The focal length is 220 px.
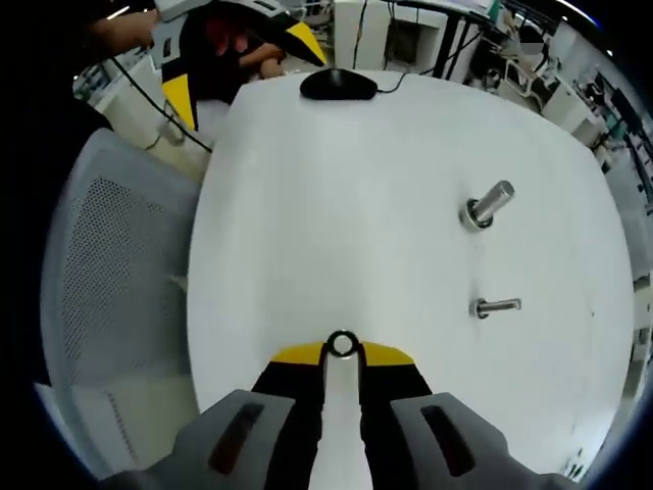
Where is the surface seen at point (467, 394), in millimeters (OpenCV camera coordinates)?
(128, 139, 144)

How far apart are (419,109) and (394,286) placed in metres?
0.252

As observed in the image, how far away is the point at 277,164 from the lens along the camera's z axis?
219mm

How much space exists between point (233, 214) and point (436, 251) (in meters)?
0.202

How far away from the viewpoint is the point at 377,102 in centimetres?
25.0

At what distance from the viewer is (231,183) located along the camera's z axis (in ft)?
0.706

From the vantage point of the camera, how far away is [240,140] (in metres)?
0.236

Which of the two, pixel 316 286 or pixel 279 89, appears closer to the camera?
pixel 316 286

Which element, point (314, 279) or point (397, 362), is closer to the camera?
point (397, 362)

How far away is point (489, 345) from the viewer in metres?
0.157

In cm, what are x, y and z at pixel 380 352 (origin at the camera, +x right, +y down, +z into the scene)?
(2.2, 4.9, 9.3)

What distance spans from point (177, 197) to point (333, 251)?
0.641 ft

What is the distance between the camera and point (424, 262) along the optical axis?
0.601 feet

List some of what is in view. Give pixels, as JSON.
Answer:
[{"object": "washer", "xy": [342, 344]}]

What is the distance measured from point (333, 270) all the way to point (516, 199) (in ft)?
0.833

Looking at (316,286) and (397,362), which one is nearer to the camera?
(397,362)

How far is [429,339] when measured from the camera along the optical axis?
0.163 meters

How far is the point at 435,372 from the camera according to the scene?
0.154m
